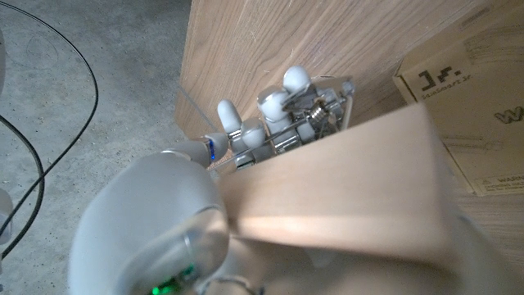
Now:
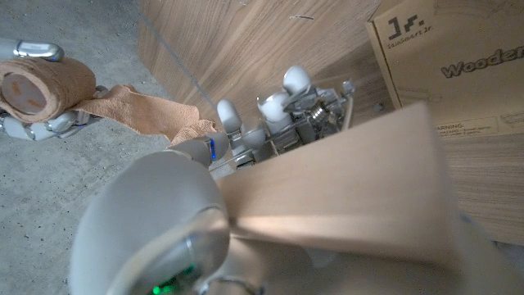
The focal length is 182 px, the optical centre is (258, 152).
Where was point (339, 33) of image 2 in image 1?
[362, 87]
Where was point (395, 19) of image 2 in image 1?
[425, 72]
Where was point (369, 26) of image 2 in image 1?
[397, 80]
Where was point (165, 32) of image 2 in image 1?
[199, 99]
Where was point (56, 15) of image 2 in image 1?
[115, 94]
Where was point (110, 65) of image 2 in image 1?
[150, 129]
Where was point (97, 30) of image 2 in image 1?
[143, 102]
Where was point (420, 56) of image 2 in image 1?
[464, 104]
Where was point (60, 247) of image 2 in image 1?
out of view
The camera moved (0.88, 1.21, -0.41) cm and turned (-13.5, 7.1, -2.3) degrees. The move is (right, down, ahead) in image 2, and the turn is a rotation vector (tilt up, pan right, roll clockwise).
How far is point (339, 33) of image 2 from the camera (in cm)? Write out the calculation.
In image 1: (362, 87)
Lens distortion: small, but non-square pixels can throw off triangulation
Depth by eye ≈ 25.1 cm
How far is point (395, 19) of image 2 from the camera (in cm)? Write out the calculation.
In image 1: (425, 72)
Lens distortion: small, but non-square pixels can throw off triangulation
Depth by eye ≈ 16.2 cm
